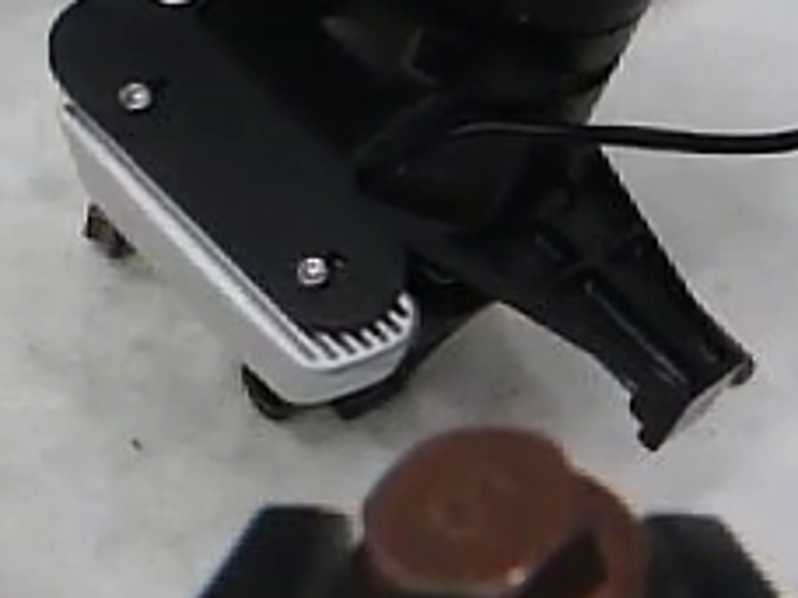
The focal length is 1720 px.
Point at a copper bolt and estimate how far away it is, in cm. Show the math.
Position in the image: (505, 568)
Edge pixels: (355, 578), (645, 578)
Span in pixels = 645 - 355 = 290 px
Physical span ~ 1.8 cm
Distance = focal length * physical span / span in pixels = 1720 * 1.8 / 290 = 10.7 cm
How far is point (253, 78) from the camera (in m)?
0.299
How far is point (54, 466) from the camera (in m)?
0.387
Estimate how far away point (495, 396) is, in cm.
42.1
